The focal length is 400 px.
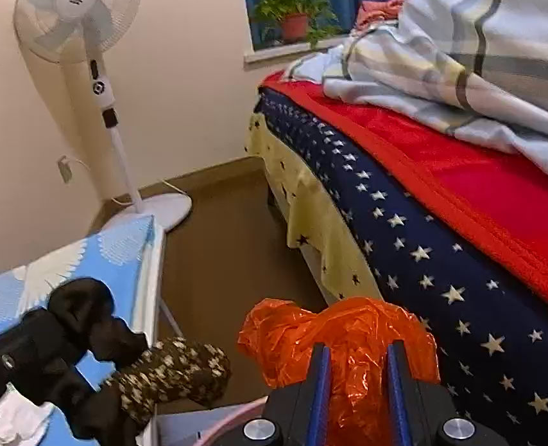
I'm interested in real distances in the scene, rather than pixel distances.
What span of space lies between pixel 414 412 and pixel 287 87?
2.599 ft

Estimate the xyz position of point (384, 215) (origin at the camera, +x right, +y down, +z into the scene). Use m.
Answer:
(0.081, -0.006, 0.285)

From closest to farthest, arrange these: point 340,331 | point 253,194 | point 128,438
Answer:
point 340,331 < point 128,438 < point 253,194

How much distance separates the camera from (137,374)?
0.18m

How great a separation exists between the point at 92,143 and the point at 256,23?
888 millimetres

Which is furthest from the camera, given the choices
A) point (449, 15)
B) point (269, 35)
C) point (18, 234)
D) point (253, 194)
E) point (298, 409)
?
point (269, 35)

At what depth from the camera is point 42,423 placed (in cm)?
30.6

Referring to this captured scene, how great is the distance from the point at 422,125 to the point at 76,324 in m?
0.36

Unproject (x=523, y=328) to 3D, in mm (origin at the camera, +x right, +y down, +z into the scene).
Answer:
(117, 50, 156)

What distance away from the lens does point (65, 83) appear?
1.40m

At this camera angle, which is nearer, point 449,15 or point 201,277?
point 449,15

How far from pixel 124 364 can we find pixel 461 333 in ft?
0.59

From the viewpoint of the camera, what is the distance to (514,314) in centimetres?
16.4

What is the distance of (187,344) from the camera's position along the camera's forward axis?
20.8cm

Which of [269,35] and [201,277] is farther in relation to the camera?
[269,35]

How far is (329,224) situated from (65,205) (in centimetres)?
114.8

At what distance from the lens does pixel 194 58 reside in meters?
1.48

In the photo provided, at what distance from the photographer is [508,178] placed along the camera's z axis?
0.24m

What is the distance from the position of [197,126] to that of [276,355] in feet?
5.15

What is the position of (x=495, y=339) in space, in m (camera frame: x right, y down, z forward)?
(0.109, 0.058, 0.167)

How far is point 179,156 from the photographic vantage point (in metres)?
1.63

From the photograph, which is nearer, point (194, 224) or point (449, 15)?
point (449, 15)

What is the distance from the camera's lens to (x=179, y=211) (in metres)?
1.46
